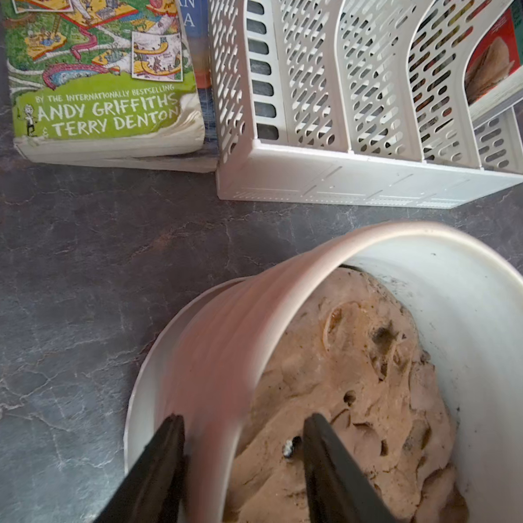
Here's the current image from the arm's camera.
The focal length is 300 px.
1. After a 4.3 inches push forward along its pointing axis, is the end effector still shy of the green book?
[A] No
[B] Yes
B
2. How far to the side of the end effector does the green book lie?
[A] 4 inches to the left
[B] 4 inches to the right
A
